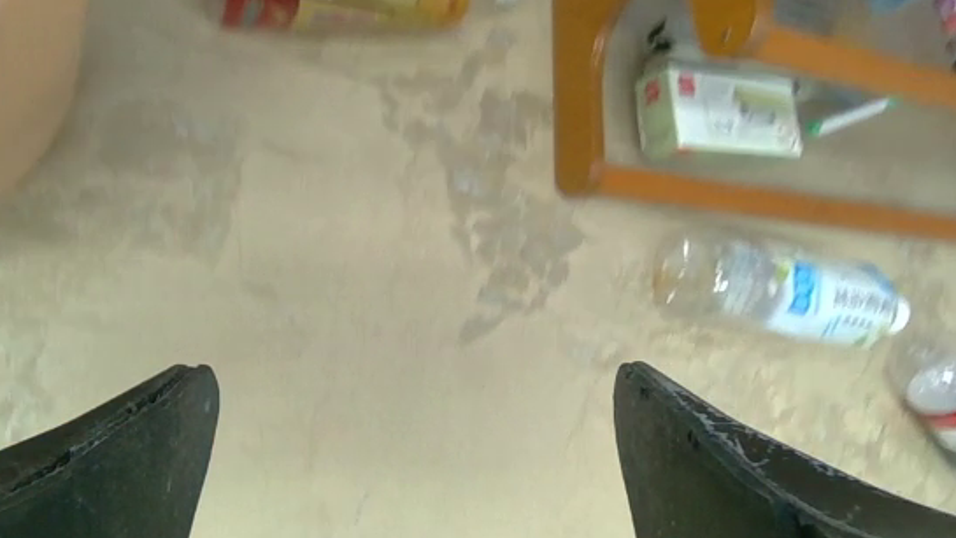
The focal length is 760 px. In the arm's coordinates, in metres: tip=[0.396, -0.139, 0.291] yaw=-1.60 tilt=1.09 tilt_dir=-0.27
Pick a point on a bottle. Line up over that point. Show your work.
Bottle: at (727, 279)
Where the gripper would land: (209, 392)
Gap right in the picture ≈ 0.297 m
Gap up in the picture ≈ 0.072 m
Picture right, in the arm's axes = (cos(yaw), sin(yaw)) = (cos(-1.60), sin(-1.60)) = (-0.029, -1.000)
Picture up, in the arm's axes = (-sin(yaw), cos(yaw)) = (1.000, -0.029)
Move = gap right * picture right + gap up * picture up = 0.297 * (-0.029, -1.000) + 0.072 * (1.000, -0.029) = (0.063, -0.299) m
New position = tip + move = (0.396, -0.139) + (0.063, -0.299) = (0.459, -0.438) m
Length of the move = sqrt(0.063^2 + (-0.299)^2) = 0.306 m
Lined up already (within 0.02 m)? 0.306 >= 0.02, so no
